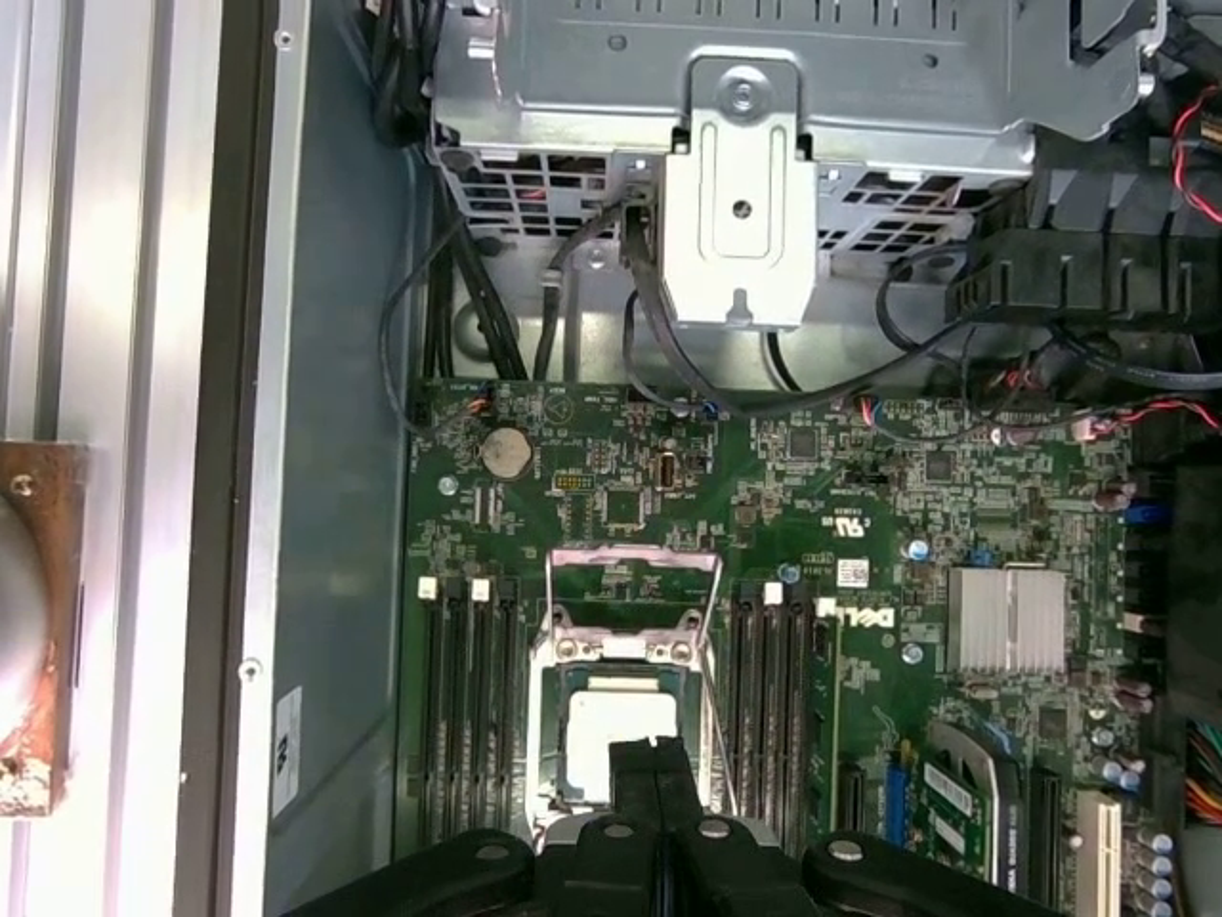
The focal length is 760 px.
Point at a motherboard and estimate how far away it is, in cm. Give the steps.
Position in the image: (867, 619)
Edge pixels: (404, 630), (1123, 663)
Apparent size = sqrt((1123 - 404)^2 + (663 - 630)^2) = 720 px
Real size ≈ 30.0 cm
Depth = focal length * real size / apparent size = 760 * 30.0 / 720 = 31.7 cm
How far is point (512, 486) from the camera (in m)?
0.312
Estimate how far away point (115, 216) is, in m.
0.332
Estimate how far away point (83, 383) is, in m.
0.328
